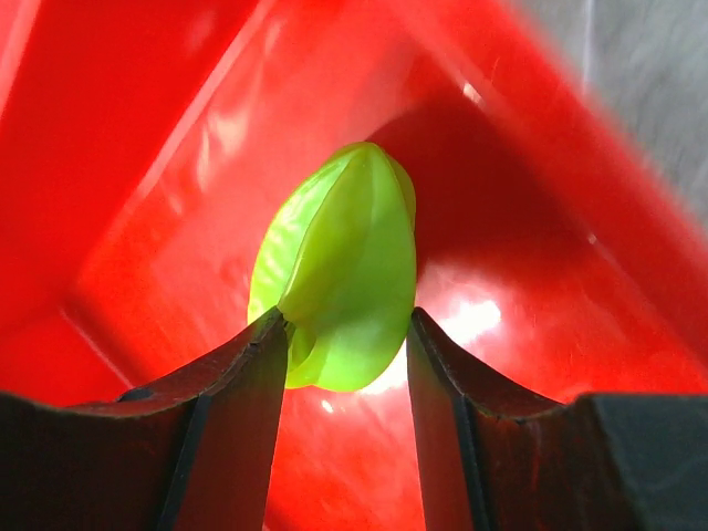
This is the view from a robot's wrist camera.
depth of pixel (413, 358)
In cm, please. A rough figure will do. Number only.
13
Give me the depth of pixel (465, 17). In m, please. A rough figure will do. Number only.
0.14
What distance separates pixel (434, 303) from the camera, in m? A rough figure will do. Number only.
0.18
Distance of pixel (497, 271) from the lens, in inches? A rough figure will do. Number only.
6
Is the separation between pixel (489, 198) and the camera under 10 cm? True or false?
false
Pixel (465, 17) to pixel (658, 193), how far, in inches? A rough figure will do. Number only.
3
